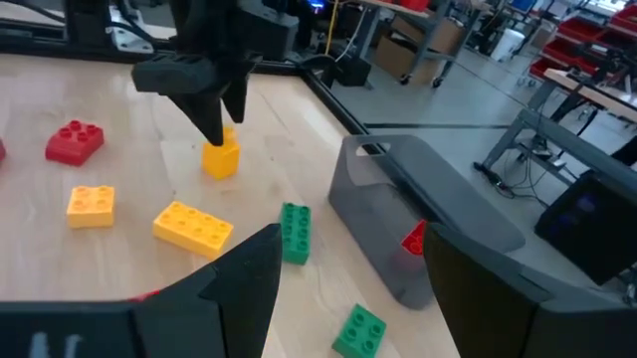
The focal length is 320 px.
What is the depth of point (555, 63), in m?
2.96
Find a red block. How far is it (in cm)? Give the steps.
Pixel: (74, 143)
Edge pixels: (55, 160), (92, 125)
Size in the image = sqrt((92 - 55)**2 + (160 - 125)**2) = 51 px
Actual size ~ 4.9 cm
Distance = focal length * actual size / size in the image = 320 * 4.9 / 51 = 30.7 cm
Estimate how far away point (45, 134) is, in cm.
34.0
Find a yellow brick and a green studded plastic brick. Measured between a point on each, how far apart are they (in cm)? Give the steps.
Yellow brick: at (184, 227), depth ~ 28.5 cm
Green studded plastic brick: at (295, 218), depth ~ 33.7 cm
Offset across the image ~ 9.4 cm
Depth offset = 33.7 - 28.5 = 5.2 cm
Straight-line distance = sqrt(offset across the image**2 + depth offset**2) = sqrt(9.4**2 + 5.2**2) = 10.7 cm
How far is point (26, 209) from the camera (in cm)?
27.4
